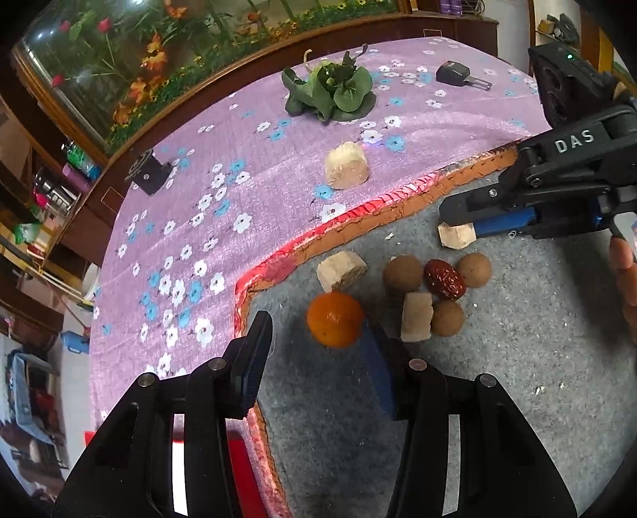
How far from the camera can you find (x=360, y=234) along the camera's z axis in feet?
0.575

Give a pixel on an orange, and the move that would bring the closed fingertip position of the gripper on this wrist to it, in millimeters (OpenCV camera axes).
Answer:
(335, 319), offset (11, -4, -3)

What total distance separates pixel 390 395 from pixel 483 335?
96 mm

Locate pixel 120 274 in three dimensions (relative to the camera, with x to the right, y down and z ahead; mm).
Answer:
(-294, 22, 286)

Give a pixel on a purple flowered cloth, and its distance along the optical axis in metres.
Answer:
(239, 179), 0.269 metres

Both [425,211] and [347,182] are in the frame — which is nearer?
[425,211]

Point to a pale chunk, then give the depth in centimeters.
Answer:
(346, 165), 18.9 centimeters

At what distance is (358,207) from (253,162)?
0.166 meters

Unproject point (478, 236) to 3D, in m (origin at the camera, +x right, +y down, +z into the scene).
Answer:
(0.113, -0.017, 0.143)

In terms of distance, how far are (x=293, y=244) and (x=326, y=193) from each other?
2.47 inches

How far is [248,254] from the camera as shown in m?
0.214

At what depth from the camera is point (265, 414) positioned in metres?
0.139

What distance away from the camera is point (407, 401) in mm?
65

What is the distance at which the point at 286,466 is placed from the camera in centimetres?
11.7

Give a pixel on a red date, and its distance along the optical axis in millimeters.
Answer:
(444, 279), 133 millimeters

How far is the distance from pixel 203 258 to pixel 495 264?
256 mm

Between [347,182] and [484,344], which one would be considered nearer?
[484,344]

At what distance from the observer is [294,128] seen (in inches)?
11.50

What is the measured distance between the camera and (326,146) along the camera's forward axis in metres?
0.250

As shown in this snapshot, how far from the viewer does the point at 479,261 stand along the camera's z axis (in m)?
0.125

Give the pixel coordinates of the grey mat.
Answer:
[518, 359]

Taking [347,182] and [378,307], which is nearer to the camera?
[378,307]
